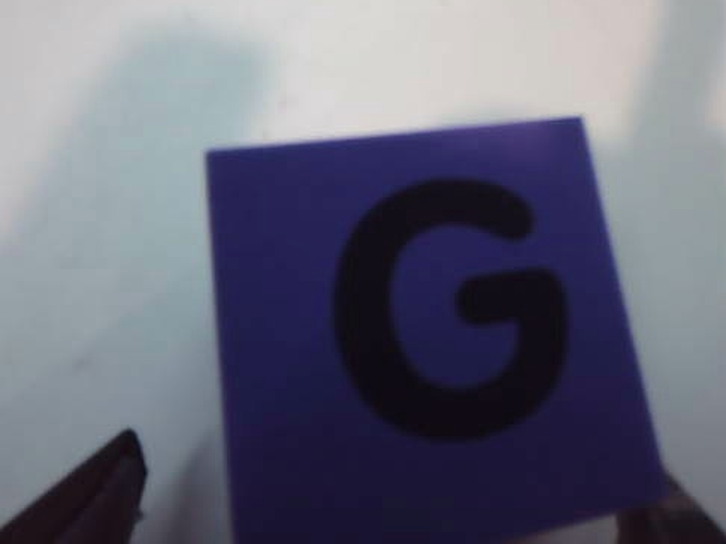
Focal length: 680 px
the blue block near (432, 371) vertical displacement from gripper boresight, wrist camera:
Up 21 mm.
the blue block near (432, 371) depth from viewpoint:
81 mm.
